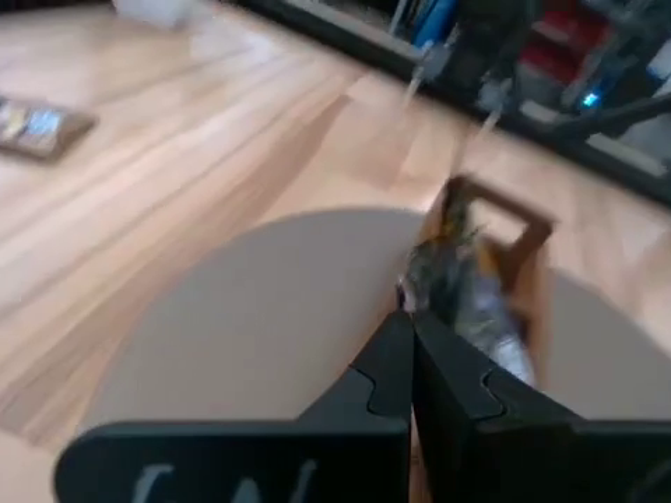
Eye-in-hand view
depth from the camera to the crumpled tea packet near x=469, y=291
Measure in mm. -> 201 mm
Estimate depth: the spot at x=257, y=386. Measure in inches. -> 8.0 in
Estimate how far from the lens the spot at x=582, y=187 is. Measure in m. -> 0.514 m
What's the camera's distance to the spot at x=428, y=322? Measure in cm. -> 9.5 cm
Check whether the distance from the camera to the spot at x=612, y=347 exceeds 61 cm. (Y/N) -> N
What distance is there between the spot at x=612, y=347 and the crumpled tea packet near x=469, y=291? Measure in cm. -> 17.4 cm
